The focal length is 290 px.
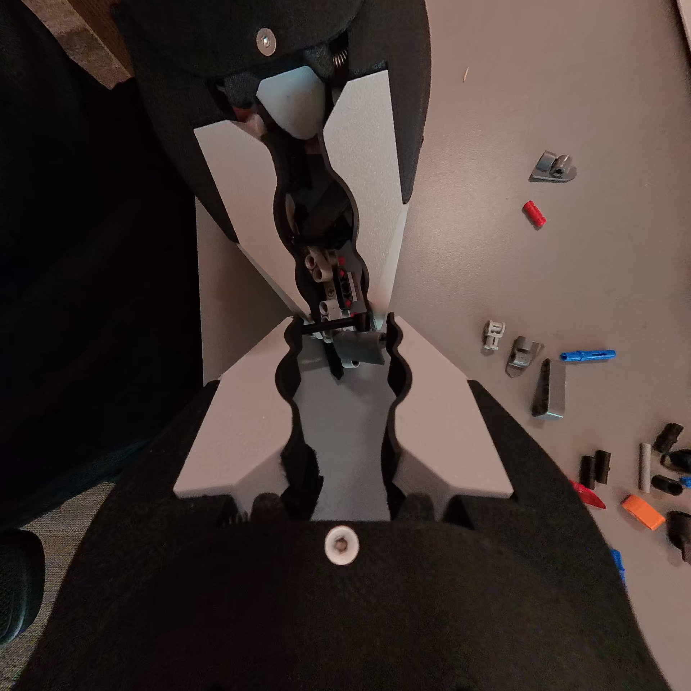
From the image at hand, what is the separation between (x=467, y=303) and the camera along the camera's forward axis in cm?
16.9

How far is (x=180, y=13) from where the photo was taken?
83mm

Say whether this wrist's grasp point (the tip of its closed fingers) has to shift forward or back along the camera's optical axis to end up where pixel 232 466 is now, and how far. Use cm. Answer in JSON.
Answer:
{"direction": "back", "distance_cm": 8.6}

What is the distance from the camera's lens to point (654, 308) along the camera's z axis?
6.11 inches

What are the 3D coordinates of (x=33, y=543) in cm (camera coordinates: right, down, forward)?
(-21.8, 13.9, 20.3)

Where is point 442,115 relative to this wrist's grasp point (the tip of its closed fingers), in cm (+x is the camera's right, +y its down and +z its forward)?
(6.0, -12.9, 2.9)

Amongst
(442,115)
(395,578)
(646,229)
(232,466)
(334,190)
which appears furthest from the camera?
(442,115)

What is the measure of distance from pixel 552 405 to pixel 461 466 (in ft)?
0.36

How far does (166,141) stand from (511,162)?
18.1 cm

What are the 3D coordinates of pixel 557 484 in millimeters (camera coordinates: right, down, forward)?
(46, 30, 63)

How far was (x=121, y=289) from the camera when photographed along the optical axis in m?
0.17

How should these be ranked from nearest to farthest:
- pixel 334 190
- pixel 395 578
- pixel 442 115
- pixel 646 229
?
pixel 395 578 → pixel 334 190 → pixel 646 229 → pixel 442 115

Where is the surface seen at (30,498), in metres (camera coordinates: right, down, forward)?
(-0.183, 0.089, 0.169)

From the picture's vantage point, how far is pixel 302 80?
105 millimetres

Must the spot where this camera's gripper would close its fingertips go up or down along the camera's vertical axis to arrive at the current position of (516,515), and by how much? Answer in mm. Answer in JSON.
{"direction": "down", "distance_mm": 49}

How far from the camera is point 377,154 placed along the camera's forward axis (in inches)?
4.11

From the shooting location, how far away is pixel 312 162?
188 mm

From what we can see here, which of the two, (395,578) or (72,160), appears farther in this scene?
(72,160)

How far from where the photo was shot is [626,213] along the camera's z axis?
0.16 metres

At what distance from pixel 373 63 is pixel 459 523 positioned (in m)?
0.13

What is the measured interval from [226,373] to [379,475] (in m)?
0.11

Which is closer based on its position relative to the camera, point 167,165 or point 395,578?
point 395,578

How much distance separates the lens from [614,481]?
150 mm

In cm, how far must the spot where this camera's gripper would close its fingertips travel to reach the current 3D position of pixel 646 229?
17.2

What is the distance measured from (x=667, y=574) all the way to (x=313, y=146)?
11.21 inches

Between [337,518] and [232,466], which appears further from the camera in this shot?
[337,518]

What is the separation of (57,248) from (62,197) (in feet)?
0.08
